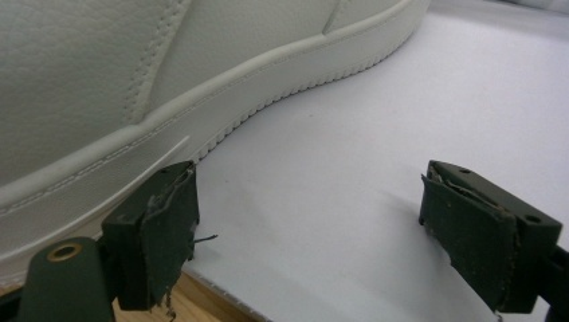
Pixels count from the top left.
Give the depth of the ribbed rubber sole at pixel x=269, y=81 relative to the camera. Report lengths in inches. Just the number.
4.8
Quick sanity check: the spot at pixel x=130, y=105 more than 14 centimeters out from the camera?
nope
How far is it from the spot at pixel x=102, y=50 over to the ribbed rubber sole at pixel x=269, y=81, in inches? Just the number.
2.6
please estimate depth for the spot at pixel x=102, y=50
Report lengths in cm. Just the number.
6.5
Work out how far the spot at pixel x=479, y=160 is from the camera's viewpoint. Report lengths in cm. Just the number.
12.0
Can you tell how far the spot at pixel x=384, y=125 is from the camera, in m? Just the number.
0.132
